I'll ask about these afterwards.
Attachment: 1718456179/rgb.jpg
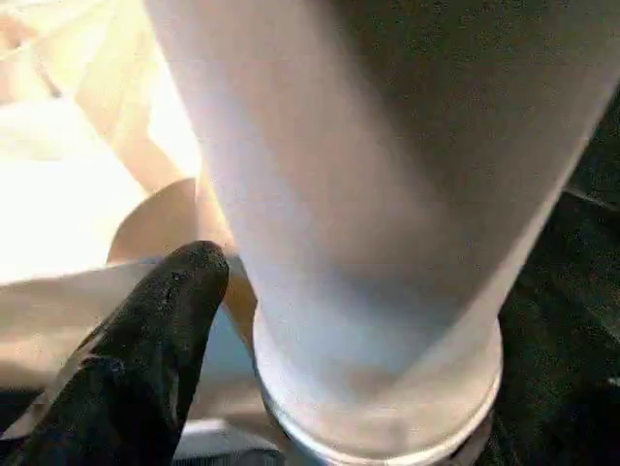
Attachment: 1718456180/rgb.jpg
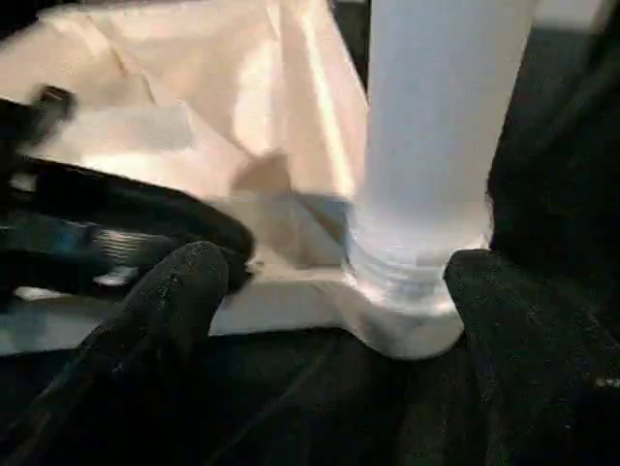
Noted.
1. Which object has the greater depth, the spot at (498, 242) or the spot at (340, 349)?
The spot at (498, 242)
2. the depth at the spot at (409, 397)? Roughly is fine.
6 inches
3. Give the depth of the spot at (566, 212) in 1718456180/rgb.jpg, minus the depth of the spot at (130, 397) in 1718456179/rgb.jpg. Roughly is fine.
6 inches
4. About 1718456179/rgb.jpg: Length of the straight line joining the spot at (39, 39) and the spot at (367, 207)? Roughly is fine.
14 inches
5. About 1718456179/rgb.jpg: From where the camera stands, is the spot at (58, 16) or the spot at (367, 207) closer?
The spot at (367, 207)
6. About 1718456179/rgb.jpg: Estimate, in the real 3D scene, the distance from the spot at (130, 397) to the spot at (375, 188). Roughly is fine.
2 inches
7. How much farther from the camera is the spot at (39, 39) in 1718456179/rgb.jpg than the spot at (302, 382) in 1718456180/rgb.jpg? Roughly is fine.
5 inches
